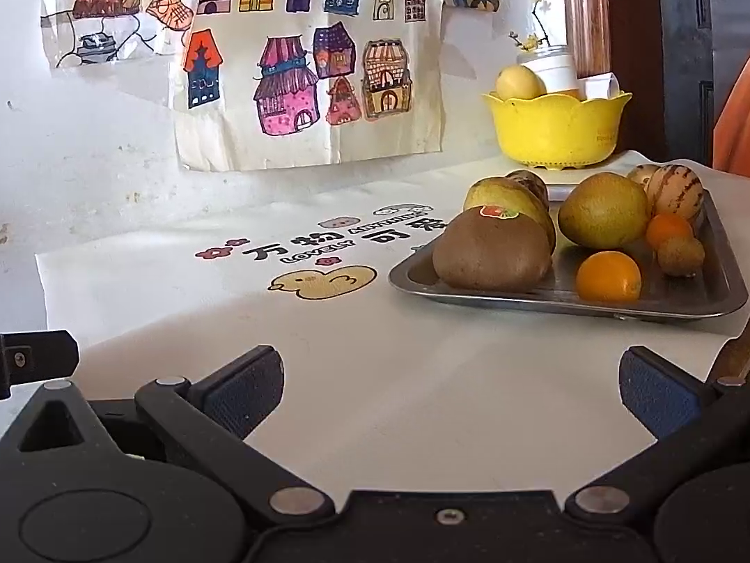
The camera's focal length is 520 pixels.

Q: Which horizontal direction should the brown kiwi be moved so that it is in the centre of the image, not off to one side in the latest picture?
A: left
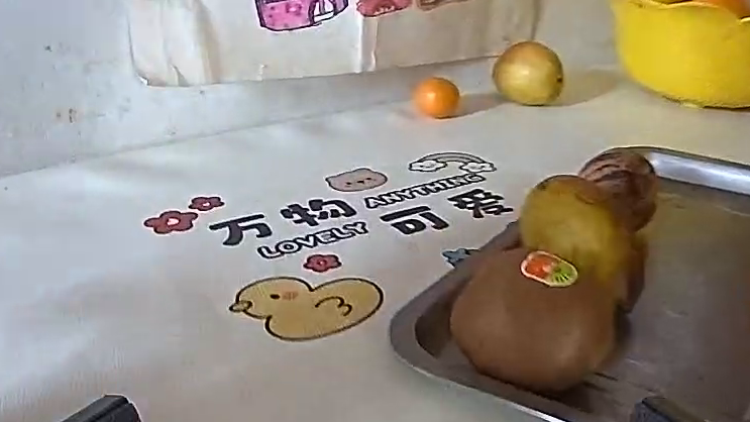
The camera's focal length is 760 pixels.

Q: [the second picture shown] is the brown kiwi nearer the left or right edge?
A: right
